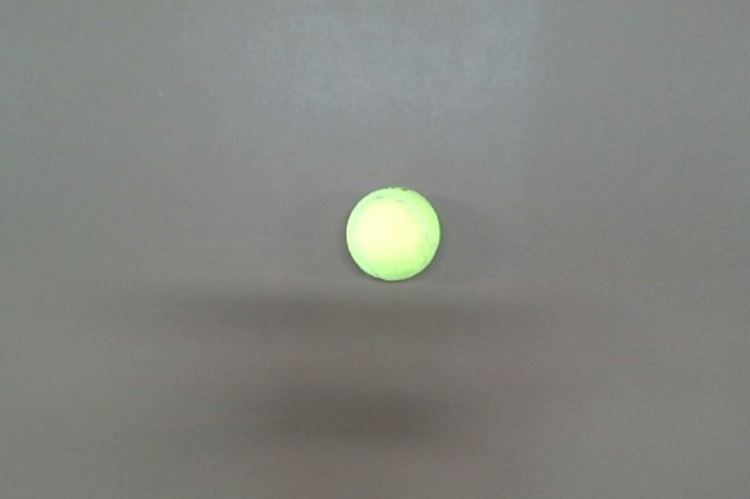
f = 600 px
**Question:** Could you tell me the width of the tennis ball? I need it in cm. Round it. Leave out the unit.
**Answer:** 7

